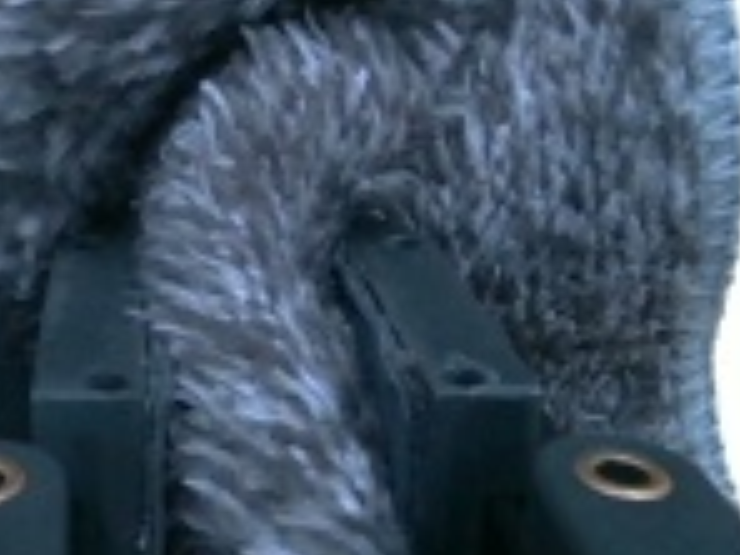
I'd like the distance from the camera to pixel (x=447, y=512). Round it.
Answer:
About 8 centimeters from the camera.
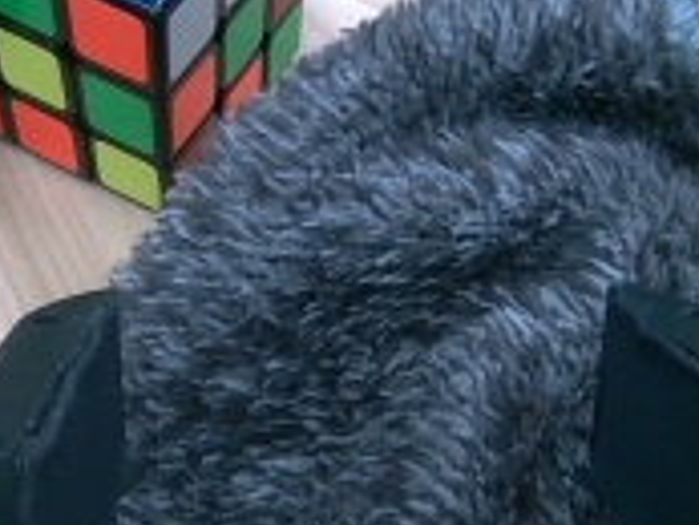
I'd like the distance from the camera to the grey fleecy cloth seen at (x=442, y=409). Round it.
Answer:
About 11 centimeters from the camera.
